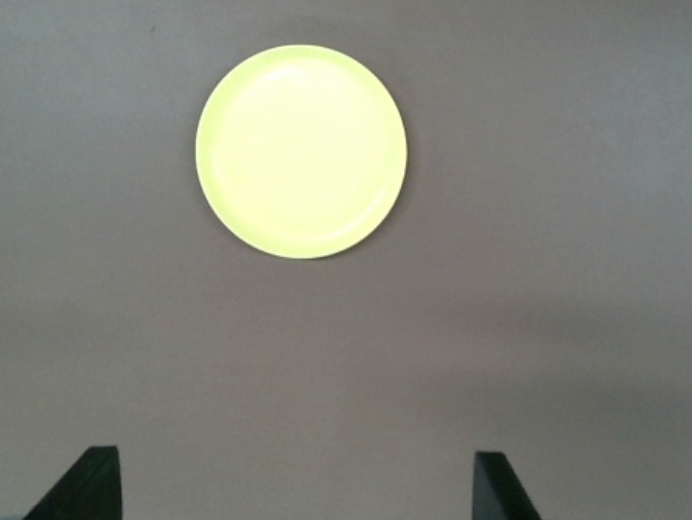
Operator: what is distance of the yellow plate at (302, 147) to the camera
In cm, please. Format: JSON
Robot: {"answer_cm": 53}
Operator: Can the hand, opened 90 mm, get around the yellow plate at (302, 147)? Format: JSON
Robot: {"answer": false}
